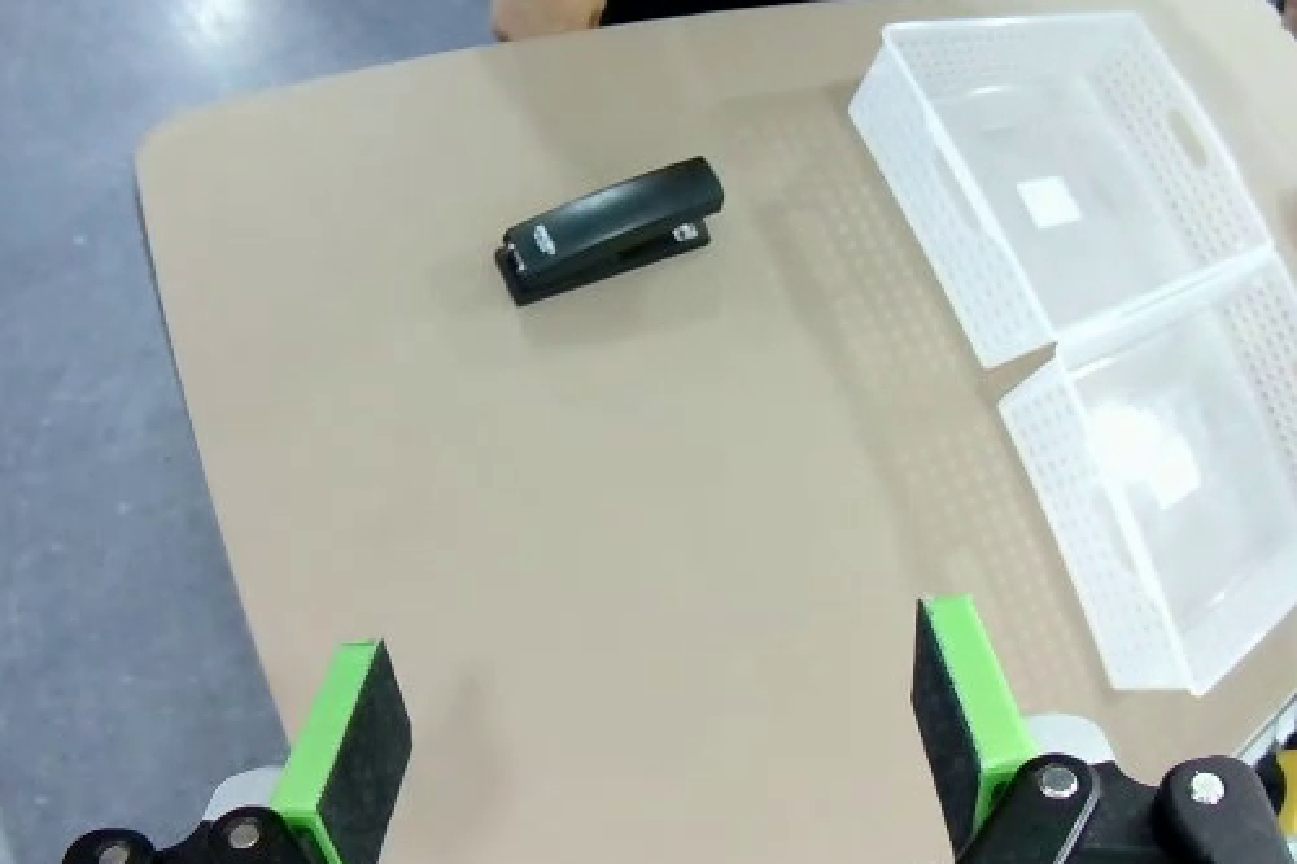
how long the black stapler at x=639, y=221 is (cm)? Tell me briefly. Roughly 12.0 cm at its longest.
